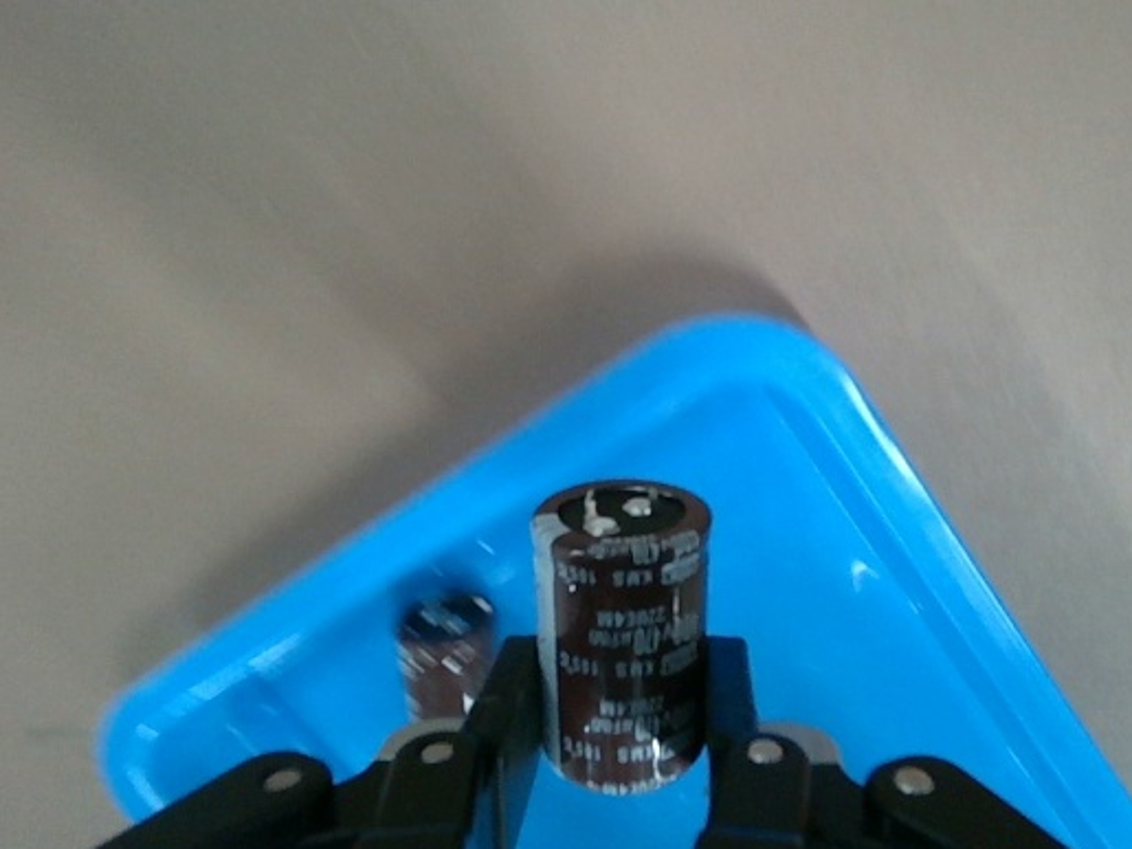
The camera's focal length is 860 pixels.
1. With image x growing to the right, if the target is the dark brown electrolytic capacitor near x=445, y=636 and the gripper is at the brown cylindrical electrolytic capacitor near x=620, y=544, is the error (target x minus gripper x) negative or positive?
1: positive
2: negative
2
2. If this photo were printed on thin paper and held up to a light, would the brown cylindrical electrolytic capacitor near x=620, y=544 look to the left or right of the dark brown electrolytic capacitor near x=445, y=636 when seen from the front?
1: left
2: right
2
